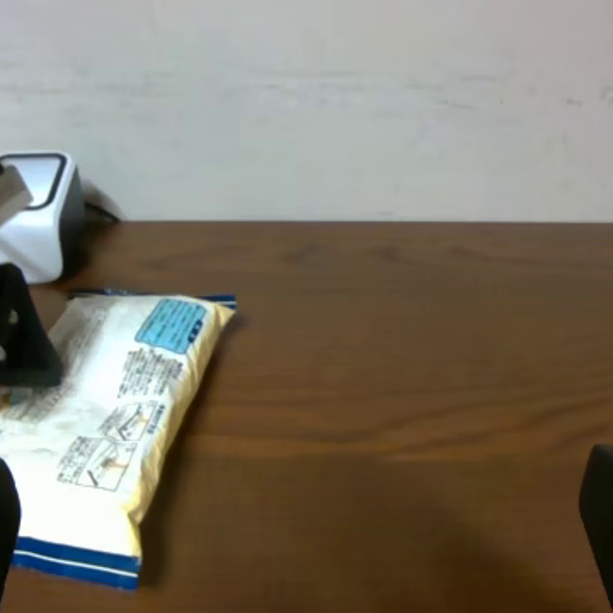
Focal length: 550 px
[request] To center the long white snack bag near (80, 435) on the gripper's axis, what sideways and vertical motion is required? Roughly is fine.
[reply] You'd move 106 millimeters left and 104 millimeters down.
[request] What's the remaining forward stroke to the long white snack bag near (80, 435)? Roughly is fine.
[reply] Something like 152 millimeters.
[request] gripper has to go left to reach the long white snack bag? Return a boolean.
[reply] True
